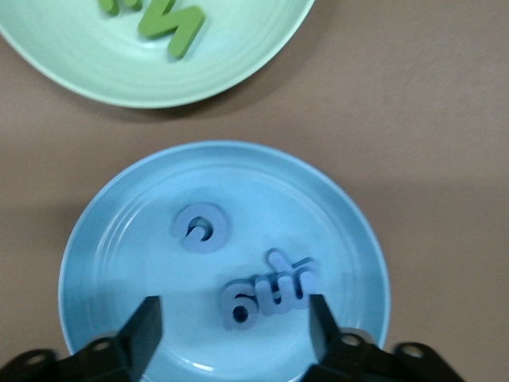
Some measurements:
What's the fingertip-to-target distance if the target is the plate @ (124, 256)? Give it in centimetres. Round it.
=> 9 centimetres.
